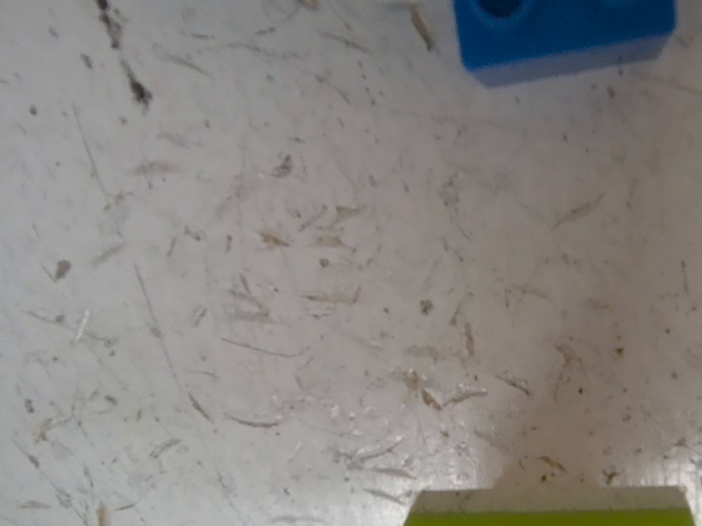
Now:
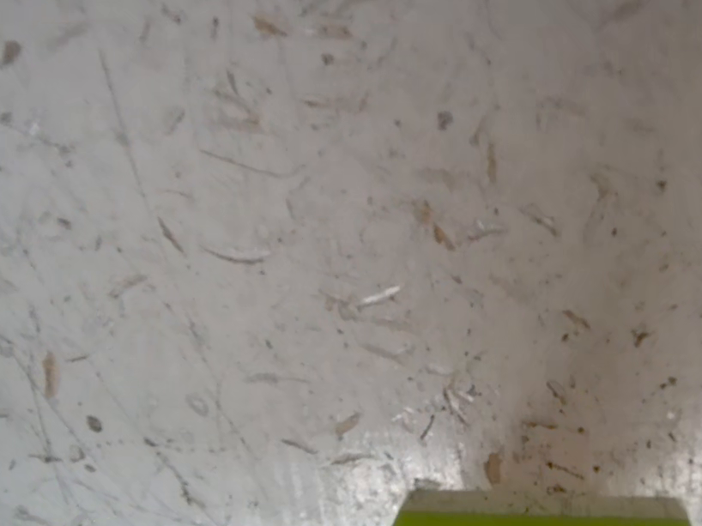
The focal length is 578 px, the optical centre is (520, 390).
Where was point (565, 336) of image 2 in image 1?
[544, 478]
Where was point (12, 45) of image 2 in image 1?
[63, 263]
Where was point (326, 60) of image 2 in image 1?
[323, 263]
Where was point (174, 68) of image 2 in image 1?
[196, 274]
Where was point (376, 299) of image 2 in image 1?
[376, 452]
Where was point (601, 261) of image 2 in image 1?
[571, 414]
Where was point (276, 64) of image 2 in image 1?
[281, 267]
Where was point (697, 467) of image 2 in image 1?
out of view
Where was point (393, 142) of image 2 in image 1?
[384, 325]
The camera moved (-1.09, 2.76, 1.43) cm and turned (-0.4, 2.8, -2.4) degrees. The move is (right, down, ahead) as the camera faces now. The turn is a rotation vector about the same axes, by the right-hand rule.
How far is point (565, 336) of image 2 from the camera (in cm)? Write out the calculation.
In image 1: (544, 478)
Lens distortion: small
With the camera's turn undone = (544, 478) rotated by (0.4, -2.8, 2.4) degrees = (512, 474)
Shift in y = 474 - 336 = 138 px
Pixels from centre = 474 - 390 = 84 px
Depth = (focal length * move down - pixels from centre * move ahead) / shift = (578 * 2.76 - 84 * 1.43) / 138 = (1595.28 - 120.12) / 138 = 1475.16 / 138 = 10.7 cm
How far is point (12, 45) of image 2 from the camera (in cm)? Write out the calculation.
In image 1: (63, 263)
Lens distortion: small, but non-square pixels can throw off triangulation
Depth: about 10.4 cm
